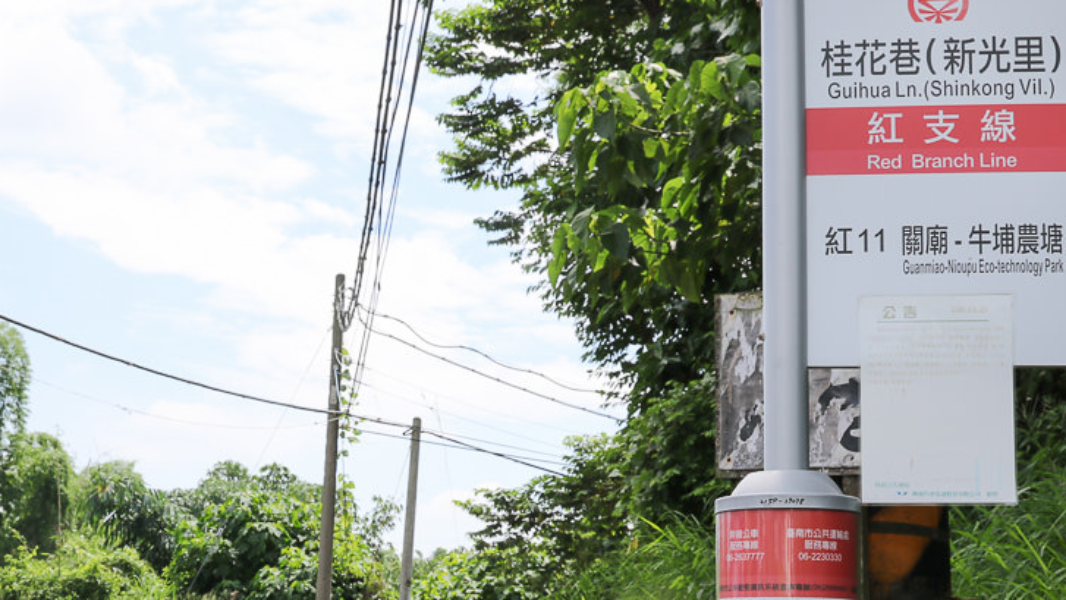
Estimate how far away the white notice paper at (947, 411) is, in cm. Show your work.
Opposite edges: (938, 295), (938, 504)
Physical size ≈ 39.1 cm
Size in pixels = 504 - 295 = 209 px
Focal length ≈ 1290 px
Distance from the camera = focal length × physical size / size in pixels = 1290 × 39.1 / 209 = 241.3 cm
